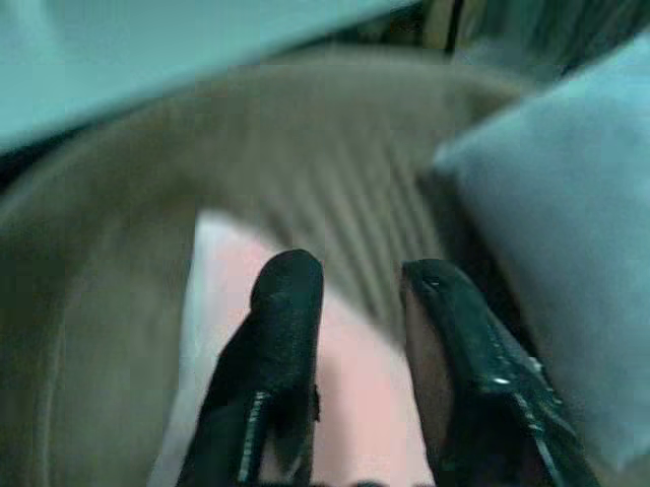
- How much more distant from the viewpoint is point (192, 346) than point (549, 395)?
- approx. 22.8 centimetres
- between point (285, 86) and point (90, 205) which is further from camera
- point (285, 86)
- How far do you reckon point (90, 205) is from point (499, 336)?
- approx. 30.2 centimetres
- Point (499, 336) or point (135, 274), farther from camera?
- point (135, 274)
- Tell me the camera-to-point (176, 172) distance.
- approx. 32.9 centimetres
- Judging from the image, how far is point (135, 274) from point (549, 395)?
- approx. 27.9 centimetres
